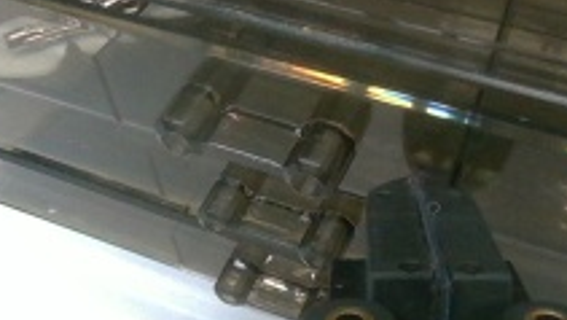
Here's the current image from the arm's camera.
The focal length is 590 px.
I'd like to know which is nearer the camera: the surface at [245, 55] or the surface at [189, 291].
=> the surface at [245, 55]
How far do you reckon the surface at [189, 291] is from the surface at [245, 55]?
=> 103 mm
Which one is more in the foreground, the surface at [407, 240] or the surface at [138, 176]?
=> the surface at [407, 240]
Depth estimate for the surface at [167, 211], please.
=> 162 mm
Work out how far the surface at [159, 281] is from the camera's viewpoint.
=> 186 mm
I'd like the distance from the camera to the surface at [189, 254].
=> 175 mm
